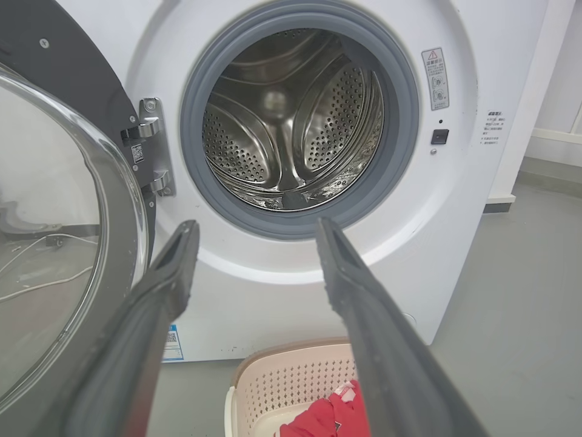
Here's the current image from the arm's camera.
The distance from the surface at (20,64) to the surface at (564,130) is 203 centimetres.
The distance from the surface at (198,396) to the surface at (580,422) is 72 centimetres.
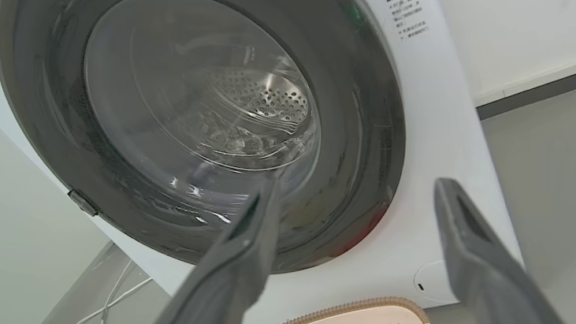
The distance from the surface at (19,247) to the surface at (158,33) is 109 centimetres.
The distance from the surface at (113,109) to the surface at (5,288) is 95 centimetres.
